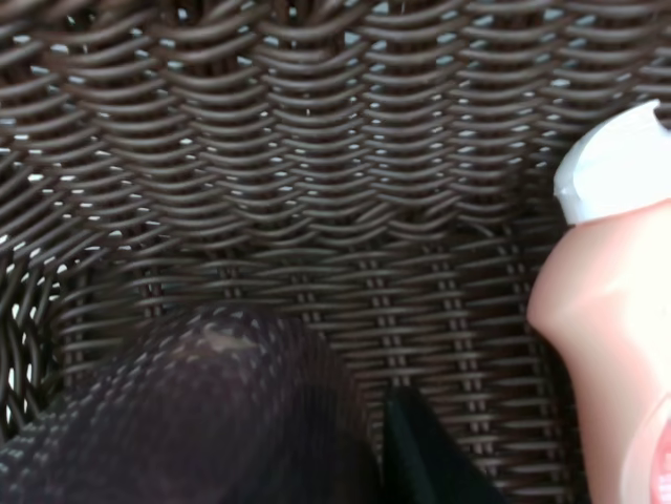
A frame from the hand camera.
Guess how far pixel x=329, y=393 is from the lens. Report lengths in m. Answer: 0.110m.
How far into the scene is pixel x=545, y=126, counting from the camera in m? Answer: 0.161m.
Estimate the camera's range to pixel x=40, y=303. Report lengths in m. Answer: 0.191m.
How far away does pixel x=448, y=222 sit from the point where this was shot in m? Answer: 0.195m.
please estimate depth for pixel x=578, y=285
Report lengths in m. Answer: 0.145m.
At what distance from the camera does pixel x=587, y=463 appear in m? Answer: 0.154m.
